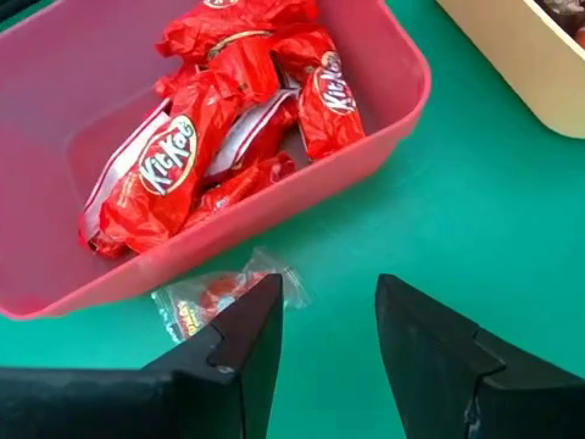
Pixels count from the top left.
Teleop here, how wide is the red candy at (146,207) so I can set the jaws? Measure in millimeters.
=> Close to 27 mm.
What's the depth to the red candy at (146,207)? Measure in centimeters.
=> About 17.0 cm from the camera.
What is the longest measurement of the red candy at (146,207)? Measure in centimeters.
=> 8.6 cm.
